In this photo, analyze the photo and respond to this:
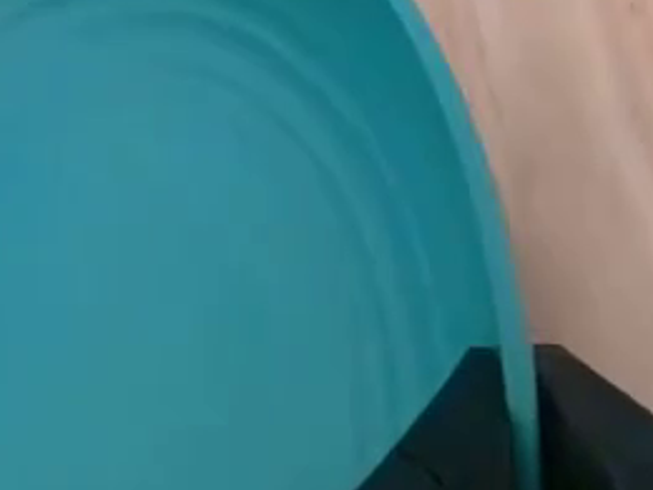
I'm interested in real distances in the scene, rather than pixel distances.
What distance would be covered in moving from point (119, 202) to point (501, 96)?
8.2 cm

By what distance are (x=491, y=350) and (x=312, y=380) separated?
0.04 meters

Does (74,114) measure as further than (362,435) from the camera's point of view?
Yes

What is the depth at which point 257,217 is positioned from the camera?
14.7cm

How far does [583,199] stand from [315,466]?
0.240 ft

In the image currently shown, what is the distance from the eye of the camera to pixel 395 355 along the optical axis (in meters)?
0.12

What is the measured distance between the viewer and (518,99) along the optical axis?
0.17 meters

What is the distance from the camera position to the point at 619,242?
150mm

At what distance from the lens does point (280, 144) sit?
0.478 ft

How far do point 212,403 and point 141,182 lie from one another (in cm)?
4.6

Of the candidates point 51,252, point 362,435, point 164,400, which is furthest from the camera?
point 51,252

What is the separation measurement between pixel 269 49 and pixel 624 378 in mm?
87

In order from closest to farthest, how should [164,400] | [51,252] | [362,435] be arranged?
[362,435] → [164,400] → [51,252]

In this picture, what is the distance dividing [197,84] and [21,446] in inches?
3.04

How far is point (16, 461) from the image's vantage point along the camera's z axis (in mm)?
165

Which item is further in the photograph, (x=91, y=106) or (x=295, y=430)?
(x=91, y=106)

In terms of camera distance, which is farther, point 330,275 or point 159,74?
point 159,74

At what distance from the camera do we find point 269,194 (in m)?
0.15

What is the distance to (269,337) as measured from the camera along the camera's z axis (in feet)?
0.46

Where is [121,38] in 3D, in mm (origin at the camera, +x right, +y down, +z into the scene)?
(-40, -42, 170)

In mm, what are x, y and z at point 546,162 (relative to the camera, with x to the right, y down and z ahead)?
(45, -17, 163)

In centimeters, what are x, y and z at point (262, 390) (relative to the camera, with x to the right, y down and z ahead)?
(-1.0, 2.5, 14.0)

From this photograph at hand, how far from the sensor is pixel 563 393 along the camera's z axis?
8.6 centimetres
